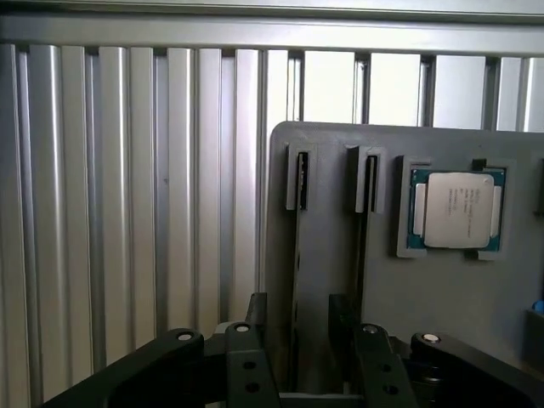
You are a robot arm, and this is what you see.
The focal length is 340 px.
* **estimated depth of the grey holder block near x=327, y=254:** 19.9 cm
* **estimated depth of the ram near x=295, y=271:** 19.4 cm
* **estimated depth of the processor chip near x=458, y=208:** 18.4 cm
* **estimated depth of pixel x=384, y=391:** 7.5 cm
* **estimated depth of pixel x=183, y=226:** 20.3 cm
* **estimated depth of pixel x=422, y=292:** 20.2 cm
